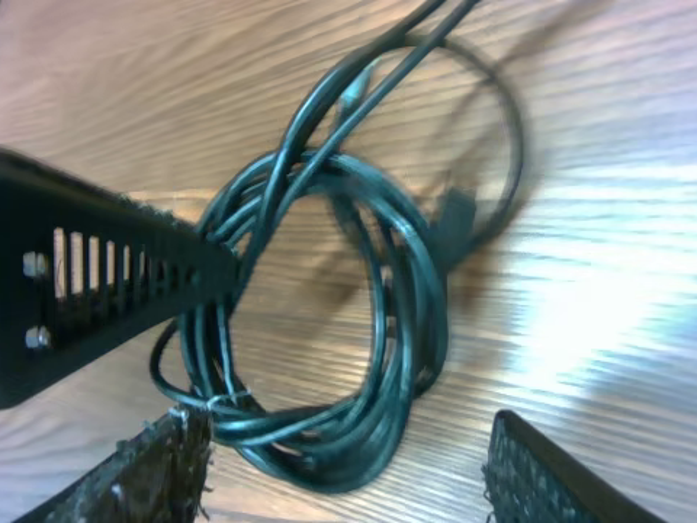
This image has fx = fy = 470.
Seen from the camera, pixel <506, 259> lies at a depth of 20.3 cm.
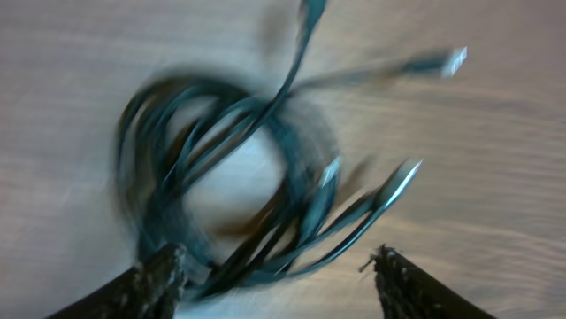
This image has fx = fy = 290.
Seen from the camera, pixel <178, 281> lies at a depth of 9.4 cm.
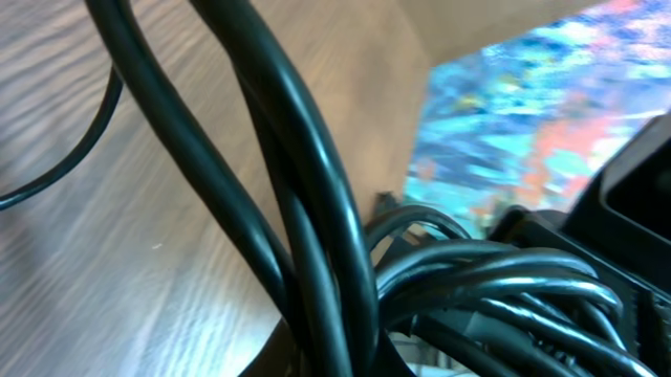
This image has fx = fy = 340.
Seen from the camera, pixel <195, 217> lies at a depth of 27.2 cm.
